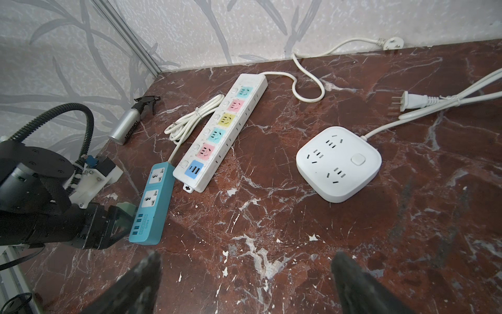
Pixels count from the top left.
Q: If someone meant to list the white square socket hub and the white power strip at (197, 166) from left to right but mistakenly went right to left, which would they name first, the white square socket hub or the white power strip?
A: the white square socket hub
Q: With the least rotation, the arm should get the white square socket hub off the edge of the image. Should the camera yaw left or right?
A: left
